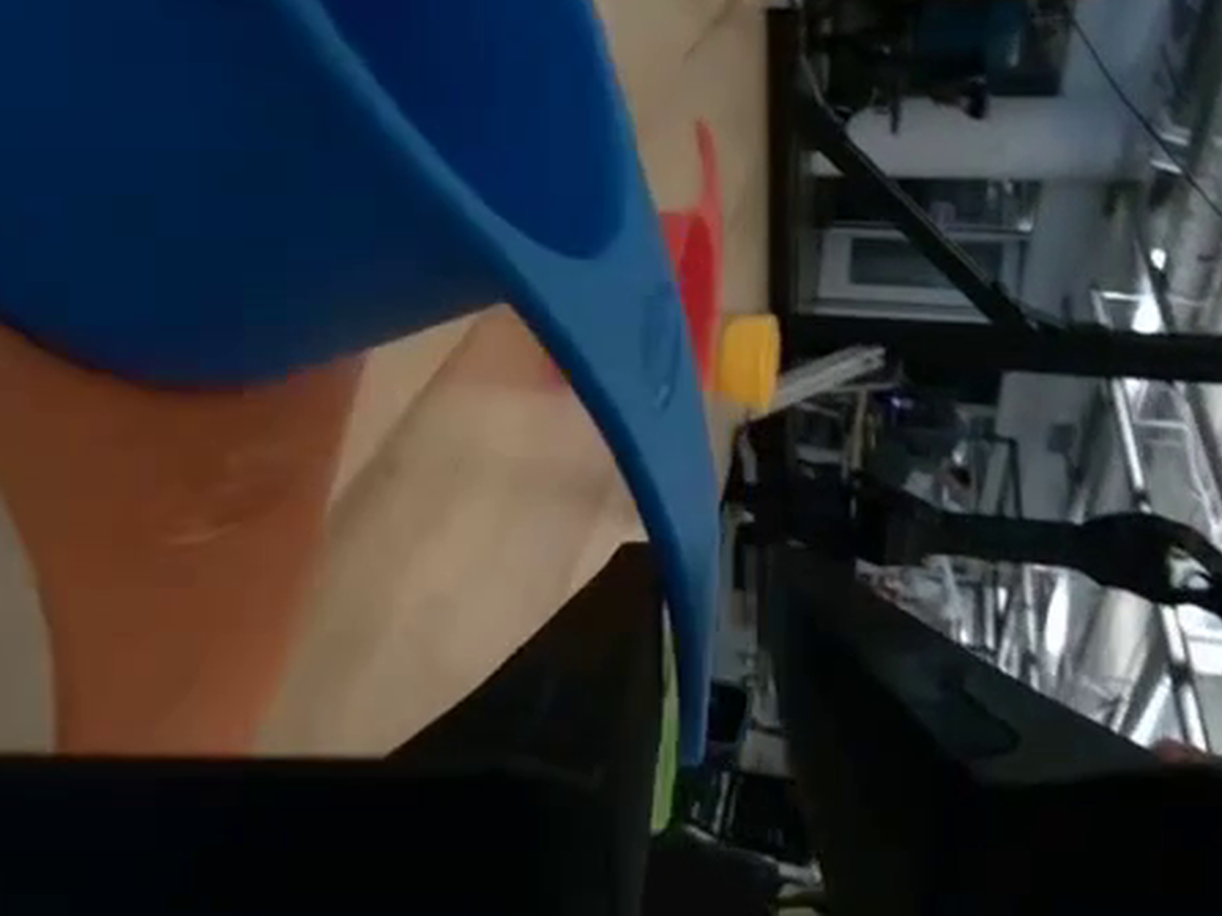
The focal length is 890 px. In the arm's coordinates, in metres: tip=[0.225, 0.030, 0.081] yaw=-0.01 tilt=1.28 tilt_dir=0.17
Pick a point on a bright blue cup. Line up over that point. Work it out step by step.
Bright blue cup: pixel (244, 149)
Spot straight below the gripper: (85, 523)
Offset right in the image ≈ -0.038 m, after correcting for the viewing angle (in raw pixels, the point is right of the landing spot)
Offset up in the image ≈ 0.049 m
Image right, in the arm's axes = (cos(yaw), sin(yaw)) = (cos(-0.01), sin(-0.01)) = (1.000, -0.010)
Image up, in the arm's axes = (-sin(yaw), cos(yaw)) = (0.010, 1.000)
Move = offset right · image right + offset up · image up = -0.038 · (1.000, -0.010) + 0.049 · (0.010, 1.000) = (-0.038, 0.049) m
New position = tip + move = (0.225, 0.030) + (-0.038, 0.049) = (0.187, 0.079) m
Distance to move = √((-0.038)² + 0.049²) = 0.062 m
Lined up to begin with (within 0.02 m)? 0.062 ≥ 0.02, so no
